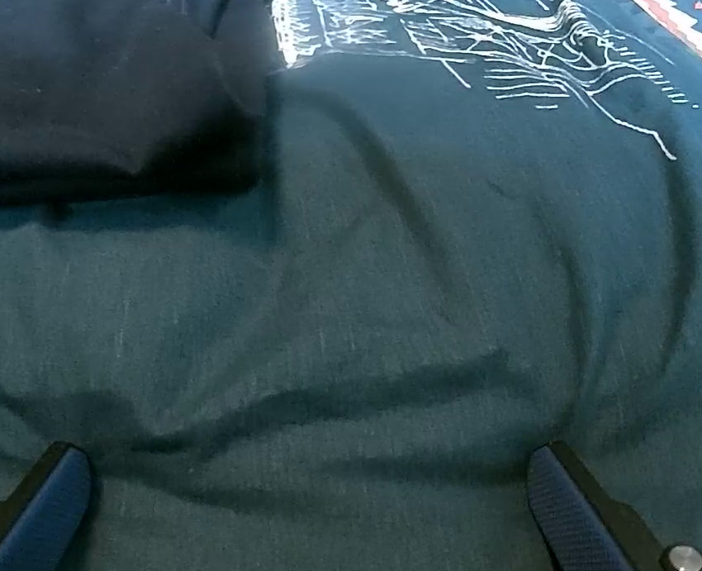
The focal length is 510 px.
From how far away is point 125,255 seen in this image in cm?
12.9

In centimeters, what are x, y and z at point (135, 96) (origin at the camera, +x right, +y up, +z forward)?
(-6.8, 6.3, 14.7)

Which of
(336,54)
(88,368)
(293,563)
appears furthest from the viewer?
(336,54)

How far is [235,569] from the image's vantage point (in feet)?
0.281

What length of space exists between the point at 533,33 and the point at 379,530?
23.0 cm

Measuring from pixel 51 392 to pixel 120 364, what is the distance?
19 millimetres

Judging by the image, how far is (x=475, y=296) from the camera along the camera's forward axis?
0.415 feet

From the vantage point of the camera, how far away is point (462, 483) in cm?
10.0

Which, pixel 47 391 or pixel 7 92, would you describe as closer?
pixel 47 391

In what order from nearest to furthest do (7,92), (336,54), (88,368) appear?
(88,368)
(7,92)
(336,54)

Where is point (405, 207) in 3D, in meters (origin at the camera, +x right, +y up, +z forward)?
(0.016, 0.022, 0.144)

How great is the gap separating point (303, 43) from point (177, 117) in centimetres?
9.9

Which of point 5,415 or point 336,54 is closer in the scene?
point 5,415

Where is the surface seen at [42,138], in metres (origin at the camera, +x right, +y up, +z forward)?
(-0.095, 0.048, 0.133)

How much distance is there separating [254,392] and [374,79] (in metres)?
0.133

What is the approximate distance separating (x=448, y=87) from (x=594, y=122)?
0.057m

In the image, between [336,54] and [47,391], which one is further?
[336,54]

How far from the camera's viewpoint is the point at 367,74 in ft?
0.621

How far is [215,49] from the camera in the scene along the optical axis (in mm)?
163

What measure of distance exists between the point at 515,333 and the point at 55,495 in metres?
0.109

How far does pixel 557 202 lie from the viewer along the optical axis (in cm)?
14.6

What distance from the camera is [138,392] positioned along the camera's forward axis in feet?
0.348

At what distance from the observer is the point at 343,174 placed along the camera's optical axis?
0.500 feet
